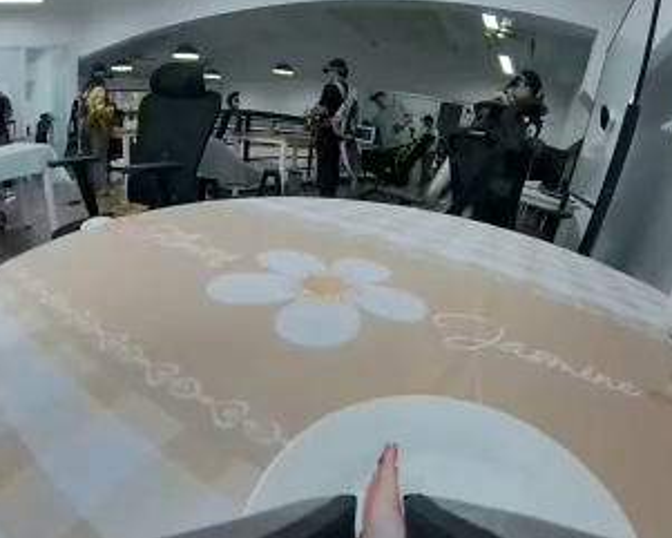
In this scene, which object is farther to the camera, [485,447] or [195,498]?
[485,447]

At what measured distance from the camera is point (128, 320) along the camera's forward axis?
0.224m

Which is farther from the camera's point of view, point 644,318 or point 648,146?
point 648,146

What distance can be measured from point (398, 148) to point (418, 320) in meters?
4.783

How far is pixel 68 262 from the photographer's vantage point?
0.309 metres

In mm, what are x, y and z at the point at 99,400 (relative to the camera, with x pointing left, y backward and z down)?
(126, -152, 63)

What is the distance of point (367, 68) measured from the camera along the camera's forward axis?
15.361ft

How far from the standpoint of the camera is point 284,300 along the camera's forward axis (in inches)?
10.76

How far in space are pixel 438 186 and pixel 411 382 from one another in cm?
254.1

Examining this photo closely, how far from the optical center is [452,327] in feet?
0.845

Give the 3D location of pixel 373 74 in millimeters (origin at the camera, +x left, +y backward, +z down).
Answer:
(-488, -4691, -2828)

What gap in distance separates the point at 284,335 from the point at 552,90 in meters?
5.314

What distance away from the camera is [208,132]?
145.8 centimetres

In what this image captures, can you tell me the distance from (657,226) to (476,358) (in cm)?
140.3

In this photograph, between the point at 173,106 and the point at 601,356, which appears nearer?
the point at 601,356

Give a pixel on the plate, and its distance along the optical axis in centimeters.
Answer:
(487,454), 13.4 centimeters

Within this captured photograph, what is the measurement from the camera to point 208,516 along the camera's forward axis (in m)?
0.104

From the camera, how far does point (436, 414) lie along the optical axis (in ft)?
0.503
